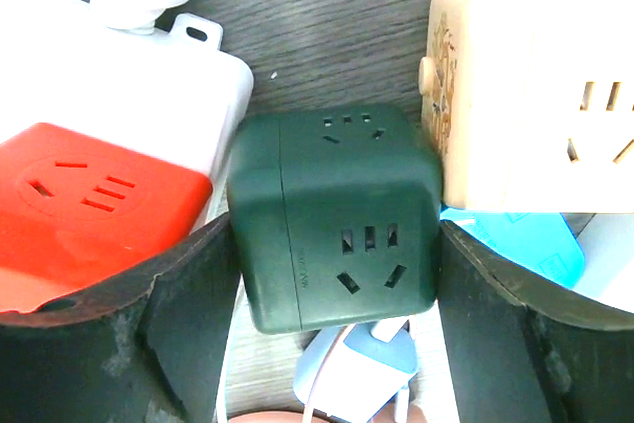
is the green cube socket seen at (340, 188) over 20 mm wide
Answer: Yes
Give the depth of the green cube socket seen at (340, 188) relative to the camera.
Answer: 120 mm
